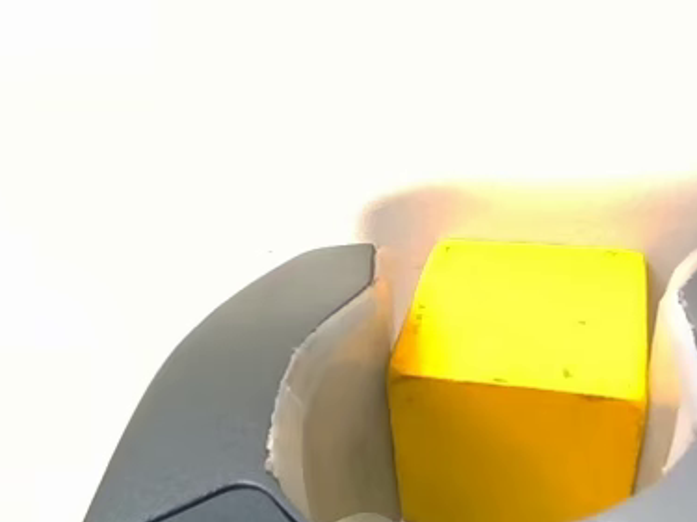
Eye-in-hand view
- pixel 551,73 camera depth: 12 cm
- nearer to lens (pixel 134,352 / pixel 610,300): Pixel 610,300
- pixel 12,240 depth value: 19 cm
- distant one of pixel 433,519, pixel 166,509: Pixel 433,519
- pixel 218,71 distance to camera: 14 cm
